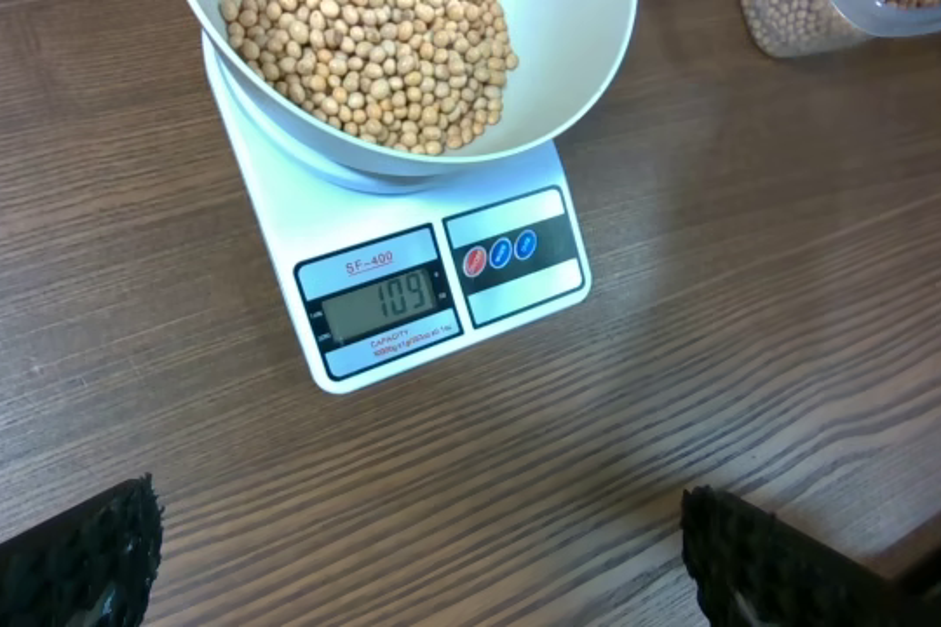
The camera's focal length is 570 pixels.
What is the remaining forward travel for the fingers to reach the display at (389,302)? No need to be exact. 6 in more.
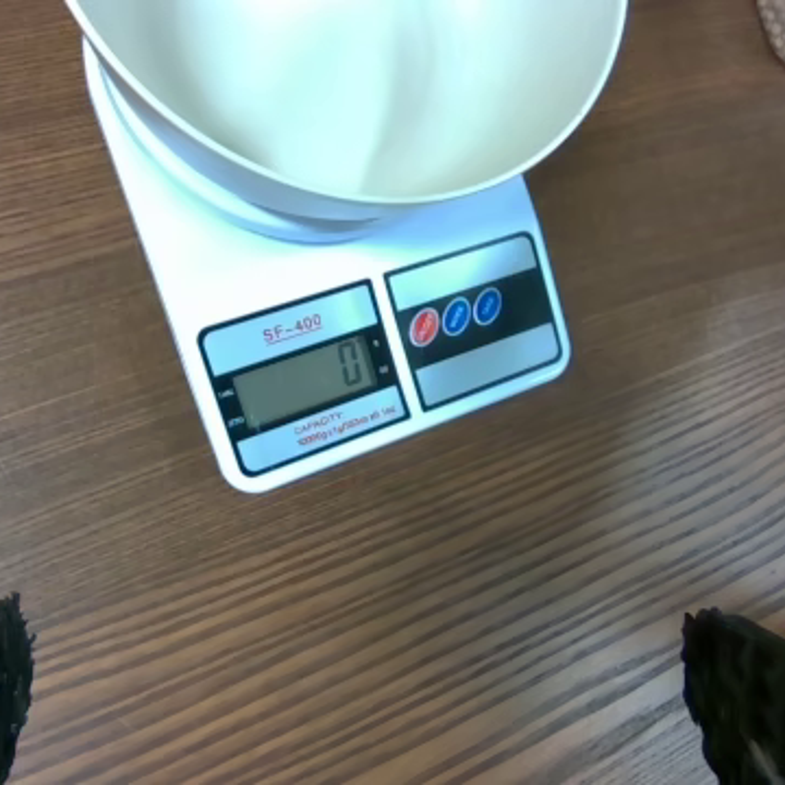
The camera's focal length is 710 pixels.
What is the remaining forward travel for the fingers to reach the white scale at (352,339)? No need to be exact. 7 in more.
